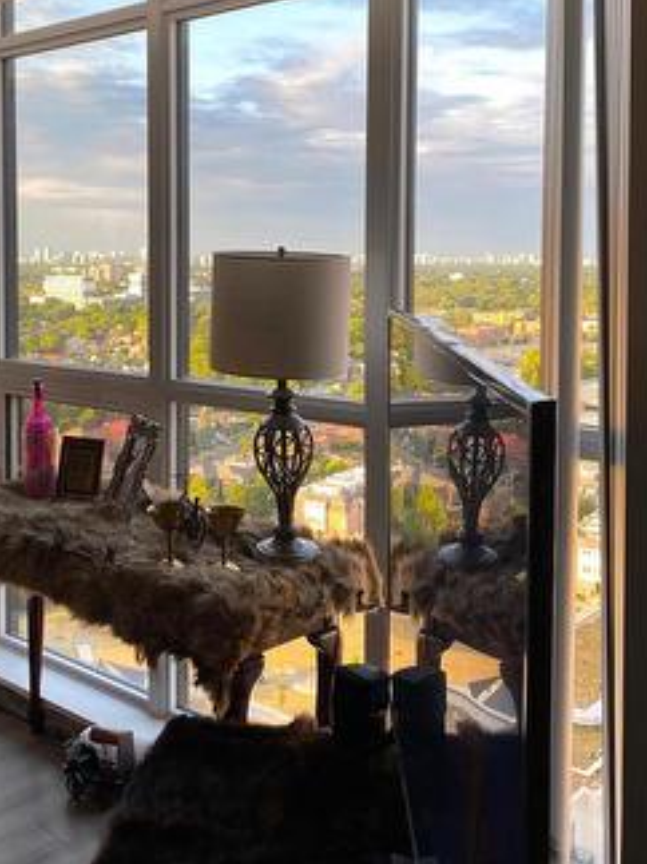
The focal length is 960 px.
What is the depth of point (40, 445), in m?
2.705
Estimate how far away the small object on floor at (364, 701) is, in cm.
164.1
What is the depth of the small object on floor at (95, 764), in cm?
262.4
